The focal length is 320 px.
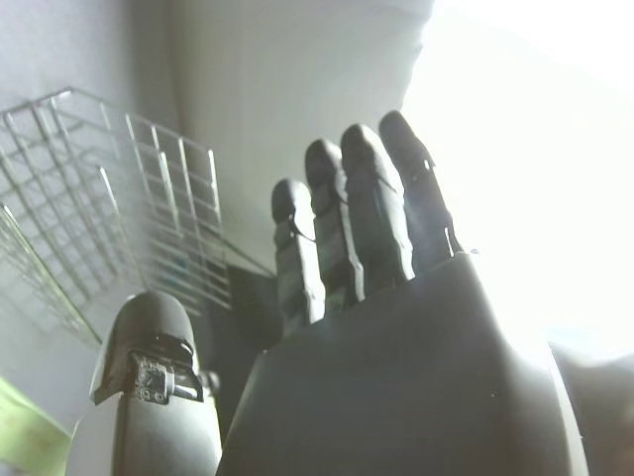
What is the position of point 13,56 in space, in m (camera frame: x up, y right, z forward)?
(0.143, -0.241, 0.231)

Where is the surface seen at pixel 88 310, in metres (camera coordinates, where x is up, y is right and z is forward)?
(-0.080, -0.307, 0.396)

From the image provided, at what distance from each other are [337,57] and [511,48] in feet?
0.556

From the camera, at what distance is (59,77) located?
0.873ft

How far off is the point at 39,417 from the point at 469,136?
451 millimetres

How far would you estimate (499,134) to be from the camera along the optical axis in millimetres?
361

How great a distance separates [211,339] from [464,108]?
28.57 inches

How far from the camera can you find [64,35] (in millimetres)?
257

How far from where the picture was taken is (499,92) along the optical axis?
0.332m

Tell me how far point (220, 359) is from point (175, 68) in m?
0.654

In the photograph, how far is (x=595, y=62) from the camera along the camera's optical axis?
0.302 metres

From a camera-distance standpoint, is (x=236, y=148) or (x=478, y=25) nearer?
(x=478, y=25)

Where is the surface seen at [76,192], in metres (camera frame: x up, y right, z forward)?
(0.054, -0.261, 0.320)

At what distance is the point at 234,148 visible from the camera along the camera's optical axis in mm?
435

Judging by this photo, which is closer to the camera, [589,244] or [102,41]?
[102,41]

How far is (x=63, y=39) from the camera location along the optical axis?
0.257 m

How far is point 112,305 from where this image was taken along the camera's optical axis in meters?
0.436

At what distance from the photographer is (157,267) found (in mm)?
490

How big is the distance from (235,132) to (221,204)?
5.18 inches

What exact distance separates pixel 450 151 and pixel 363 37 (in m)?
0.158
